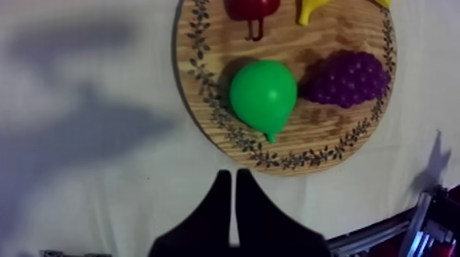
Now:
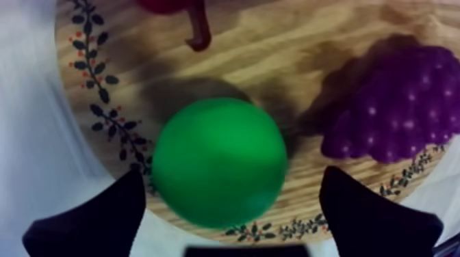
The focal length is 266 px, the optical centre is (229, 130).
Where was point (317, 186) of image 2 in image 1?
[302, 132]
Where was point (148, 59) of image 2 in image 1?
[226, 42]
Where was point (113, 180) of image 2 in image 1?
[186, 111]
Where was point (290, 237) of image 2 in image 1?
[288, 167]
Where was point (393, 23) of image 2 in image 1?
[341, 43]
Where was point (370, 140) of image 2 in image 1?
[333, 91]
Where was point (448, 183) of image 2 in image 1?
[387, 154]
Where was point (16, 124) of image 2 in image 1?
[125, 63]
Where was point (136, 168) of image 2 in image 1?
[207, 101]
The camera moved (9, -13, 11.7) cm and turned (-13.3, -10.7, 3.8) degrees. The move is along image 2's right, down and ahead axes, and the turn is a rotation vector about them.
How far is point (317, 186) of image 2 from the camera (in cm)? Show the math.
In image 1: (302, 132)
Lens distortion: too large to triangulate
Estimated depth ≈ 19.4 cm
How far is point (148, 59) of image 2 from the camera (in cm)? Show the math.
In image 1: (226, 42)
Lens distortion: too large to triangulate
Estimated depth ≈ 15.0 cm
